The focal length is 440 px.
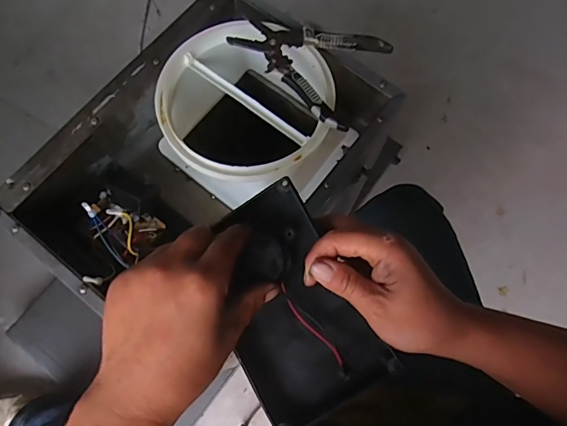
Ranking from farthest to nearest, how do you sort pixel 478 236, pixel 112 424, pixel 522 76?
pixel 522 76 → pixel 478 236 → pixel 112 424

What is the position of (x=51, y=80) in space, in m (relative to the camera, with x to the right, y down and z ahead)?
(-0.657, -0.377, 1.235)

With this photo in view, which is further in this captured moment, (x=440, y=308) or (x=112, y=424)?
(x=440, y=308)

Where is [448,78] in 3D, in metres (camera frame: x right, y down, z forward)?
(0.436, -0.354, 1.149)

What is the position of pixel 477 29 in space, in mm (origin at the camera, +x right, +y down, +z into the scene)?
(609, -574, 1366)

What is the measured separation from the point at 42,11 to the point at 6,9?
0.10 meters

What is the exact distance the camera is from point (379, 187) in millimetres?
1090

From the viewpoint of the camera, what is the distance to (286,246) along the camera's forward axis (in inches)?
12.73

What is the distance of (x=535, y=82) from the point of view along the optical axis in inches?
52.17

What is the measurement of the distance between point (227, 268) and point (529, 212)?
103.5 cm

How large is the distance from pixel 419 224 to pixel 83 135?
0.43 meters

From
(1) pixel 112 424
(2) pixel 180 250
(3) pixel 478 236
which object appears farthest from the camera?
(3) pixel 478 236

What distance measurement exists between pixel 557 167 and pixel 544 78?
0.37 meters

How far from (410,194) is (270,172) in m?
0.23

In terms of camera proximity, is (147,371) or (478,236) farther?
(478,236)

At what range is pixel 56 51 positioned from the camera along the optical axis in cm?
127.2

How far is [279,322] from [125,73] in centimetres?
35.4

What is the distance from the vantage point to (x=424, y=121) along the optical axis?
112.5 cm

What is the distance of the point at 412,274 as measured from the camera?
278mm

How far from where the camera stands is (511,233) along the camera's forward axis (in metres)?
1.06

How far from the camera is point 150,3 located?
1.30 meters

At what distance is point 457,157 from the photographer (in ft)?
3.64

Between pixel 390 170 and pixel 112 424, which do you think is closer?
pixel 112 424
